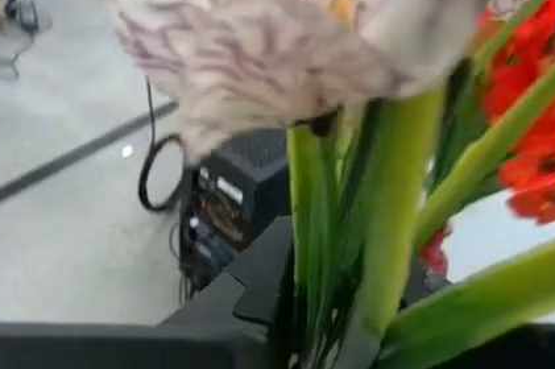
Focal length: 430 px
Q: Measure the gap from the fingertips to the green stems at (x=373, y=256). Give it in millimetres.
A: 42 millimetres
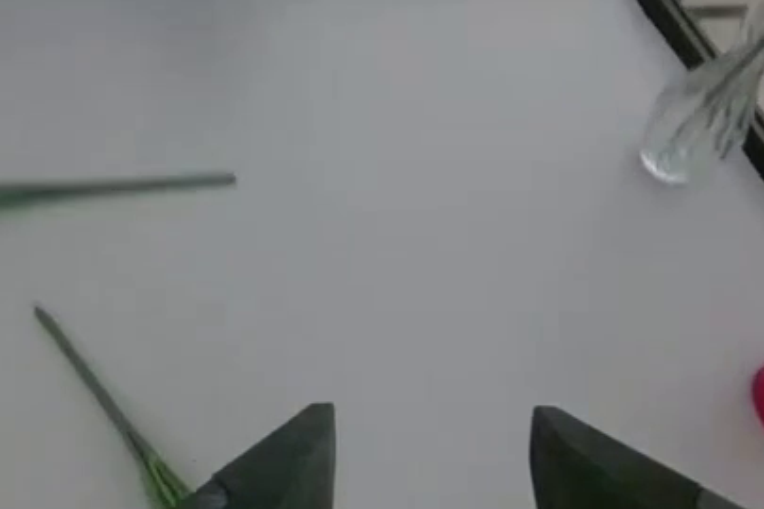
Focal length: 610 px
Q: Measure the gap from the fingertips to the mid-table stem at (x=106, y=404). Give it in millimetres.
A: 223 millimetres
